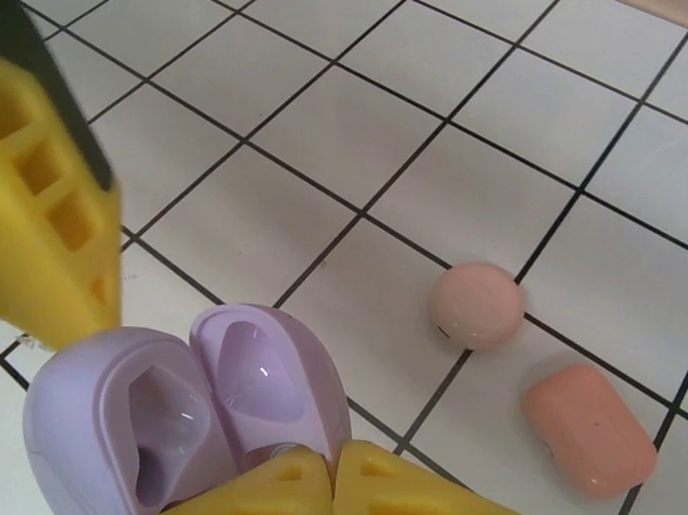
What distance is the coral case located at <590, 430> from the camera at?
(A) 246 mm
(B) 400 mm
A
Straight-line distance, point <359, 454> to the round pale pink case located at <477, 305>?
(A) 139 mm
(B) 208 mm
B
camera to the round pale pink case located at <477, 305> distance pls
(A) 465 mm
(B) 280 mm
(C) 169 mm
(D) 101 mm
B
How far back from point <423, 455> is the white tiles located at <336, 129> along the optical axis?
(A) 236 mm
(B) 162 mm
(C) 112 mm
C
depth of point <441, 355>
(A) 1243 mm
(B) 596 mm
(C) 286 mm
C
